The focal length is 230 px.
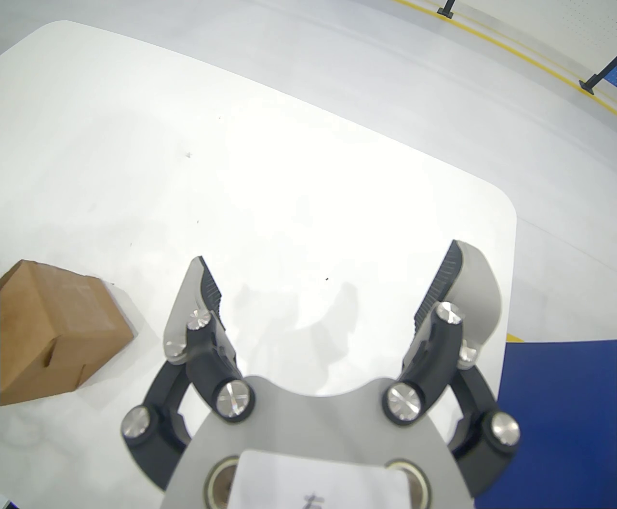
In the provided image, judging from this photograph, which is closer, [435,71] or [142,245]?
[142,245]

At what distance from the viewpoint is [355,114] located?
1368 mm

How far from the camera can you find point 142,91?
1.139ft

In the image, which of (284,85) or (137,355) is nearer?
(137,355)

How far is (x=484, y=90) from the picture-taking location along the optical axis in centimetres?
165.8

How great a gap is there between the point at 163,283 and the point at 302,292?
0.518 feet

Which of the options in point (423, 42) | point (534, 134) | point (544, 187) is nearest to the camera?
point (544, 187)

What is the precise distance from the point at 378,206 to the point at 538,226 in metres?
1.479

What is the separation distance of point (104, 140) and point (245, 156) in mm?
209

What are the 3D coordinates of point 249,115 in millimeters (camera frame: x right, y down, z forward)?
(-111, -199, 359)

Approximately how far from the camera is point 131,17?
56.68 inches

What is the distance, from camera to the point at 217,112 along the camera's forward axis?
0.352 m

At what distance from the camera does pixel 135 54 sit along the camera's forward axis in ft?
1.239

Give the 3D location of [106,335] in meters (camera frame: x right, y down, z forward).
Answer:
(-0.194, 0.085, 0.189)

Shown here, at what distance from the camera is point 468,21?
6.586 ft

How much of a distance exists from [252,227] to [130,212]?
15.5 centimetres

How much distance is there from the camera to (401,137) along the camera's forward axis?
4.466ft

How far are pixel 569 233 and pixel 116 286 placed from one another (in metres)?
1.982

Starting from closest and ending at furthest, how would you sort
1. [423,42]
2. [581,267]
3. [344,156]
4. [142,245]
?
1. [142,245]
2. [344,156]
3. [581,267]
4. [423,42]

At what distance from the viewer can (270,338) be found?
0.244 meters

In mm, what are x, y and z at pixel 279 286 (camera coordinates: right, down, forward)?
(-46, 52, 266)

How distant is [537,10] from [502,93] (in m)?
0.939
